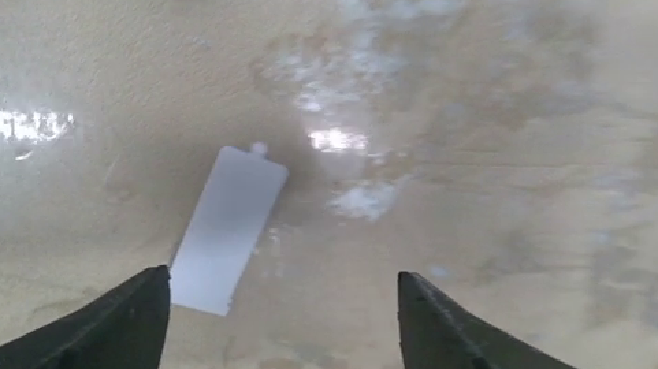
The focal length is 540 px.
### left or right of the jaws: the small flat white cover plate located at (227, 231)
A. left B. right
A. left

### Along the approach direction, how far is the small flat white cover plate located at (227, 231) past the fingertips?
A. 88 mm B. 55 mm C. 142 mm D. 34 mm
D. 34 mm

